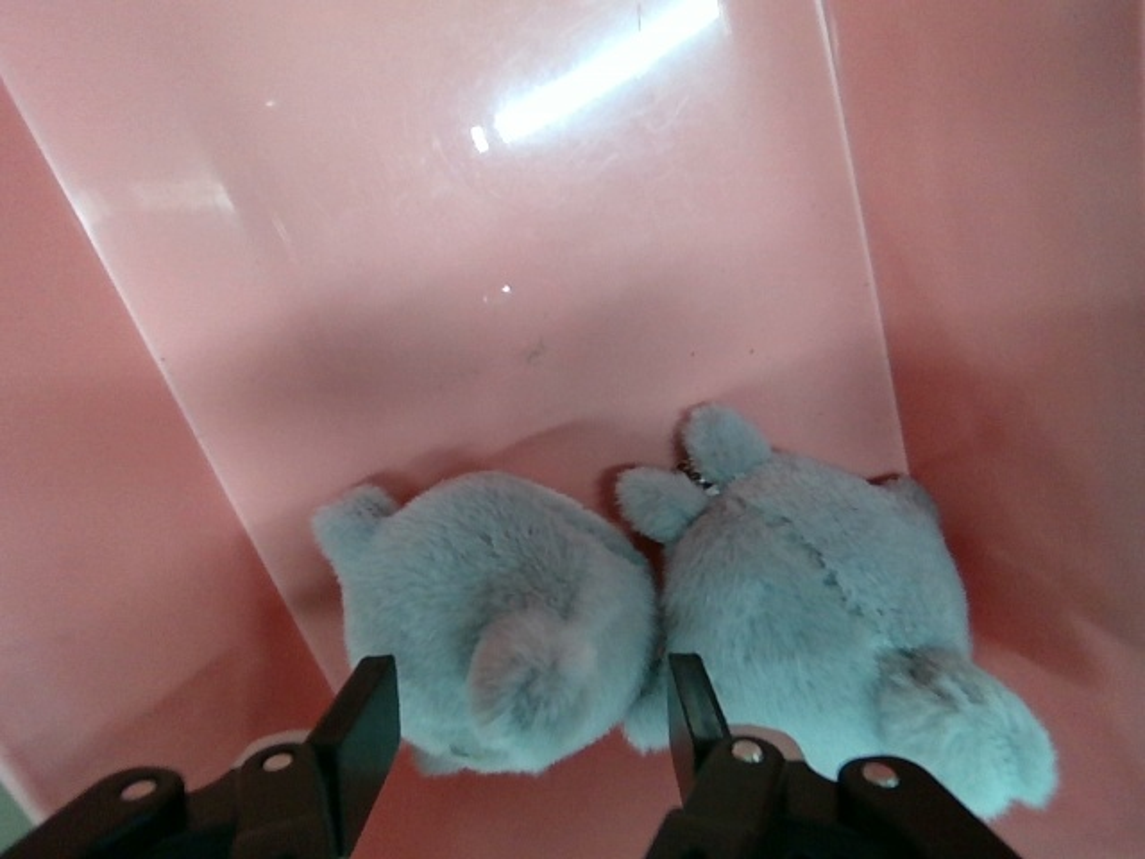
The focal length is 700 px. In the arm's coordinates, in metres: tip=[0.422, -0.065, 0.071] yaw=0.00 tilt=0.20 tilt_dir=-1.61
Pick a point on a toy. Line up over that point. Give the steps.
Toy: pixel (510, 603)
Where the gripper would land: (530, 684)
Error right in the picture ≈ -0.006 m
Error up in the picture ≈ 0.011 m
Picture right, in the arm's axes = (cos(yaw), sin(yaw)) = (cos(0.00), sin(0.00)) = (1.000, 0.000)
Picture up, in the arm's axes = (-sin(yaw), cos(yaw)) = (0.000, 1.000)
Move = error right × picture right + error up × picture up = -0.006 × (1.000, 0.000) + 0.011 × (0.000, 1.000) = (-0.006, 0.011) m
New position = tip + move = (0.422, -0.065) + (-0.006, 0.011) = (0.416, -0.054) m
Distance to move = √((-0.006)² + 0.011²) = 0.013 m
Lined up to begin with (within 0.02 m)? 0.013 < 0.02, so yes
